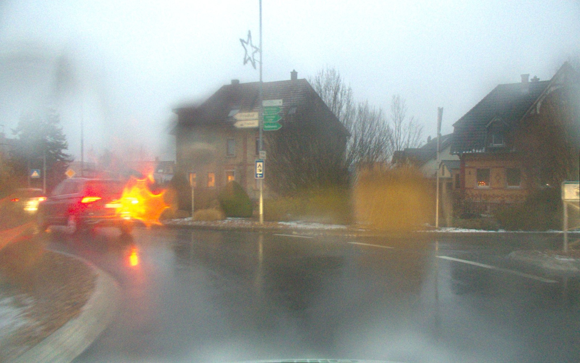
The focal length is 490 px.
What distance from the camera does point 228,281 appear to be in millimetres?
7299

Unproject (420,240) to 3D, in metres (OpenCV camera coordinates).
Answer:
(3.90, 1.83, 15.20)

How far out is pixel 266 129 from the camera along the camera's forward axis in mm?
17677

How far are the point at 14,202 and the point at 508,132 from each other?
119ft

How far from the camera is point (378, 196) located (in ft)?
52.8

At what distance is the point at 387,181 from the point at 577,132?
10.3m

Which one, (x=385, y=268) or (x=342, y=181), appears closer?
(x=385, y=268)

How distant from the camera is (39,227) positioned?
6.31 meters

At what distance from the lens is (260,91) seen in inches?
688

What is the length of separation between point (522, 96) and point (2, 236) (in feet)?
132

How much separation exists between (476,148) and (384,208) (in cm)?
2319

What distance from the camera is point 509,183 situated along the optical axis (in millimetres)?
42678

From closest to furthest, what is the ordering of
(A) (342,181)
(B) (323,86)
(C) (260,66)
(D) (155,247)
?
1. (C) (260,66)
2. (D) (155,247)
3. (A) (342,181)
4. (B) (323,86)

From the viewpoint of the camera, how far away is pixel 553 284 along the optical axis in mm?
7742

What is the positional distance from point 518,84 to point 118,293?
40.3 meters

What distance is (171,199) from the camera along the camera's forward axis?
21.0 metres

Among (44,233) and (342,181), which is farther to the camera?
(342,181)

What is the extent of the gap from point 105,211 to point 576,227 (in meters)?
17.2

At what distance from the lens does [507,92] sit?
39809mm

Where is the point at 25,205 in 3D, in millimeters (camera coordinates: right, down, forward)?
(-3485, 328, 6307)

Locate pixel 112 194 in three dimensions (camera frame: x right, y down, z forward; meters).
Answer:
(-5.21, 0.43, 13.96)

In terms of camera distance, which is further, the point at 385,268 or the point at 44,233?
the point at 385,268

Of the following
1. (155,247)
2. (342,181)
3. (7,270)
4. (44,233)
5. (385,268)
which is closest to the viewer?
(7,270)
